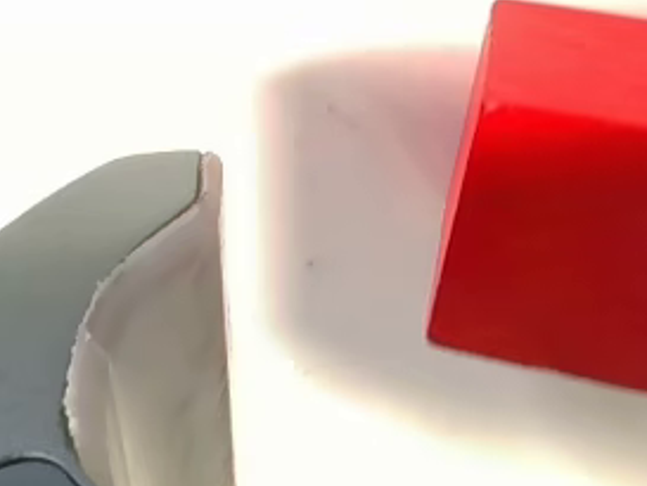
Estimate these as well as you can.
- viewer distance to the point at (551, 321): 128 millimetres
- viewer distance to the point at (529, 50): 130 millimetres
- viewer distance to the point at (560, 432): 198 millimetres
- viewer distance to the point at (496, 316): 129 millimetres
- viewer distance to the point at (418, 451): 209 millimetres
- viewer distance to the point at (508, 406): 196 millimetres
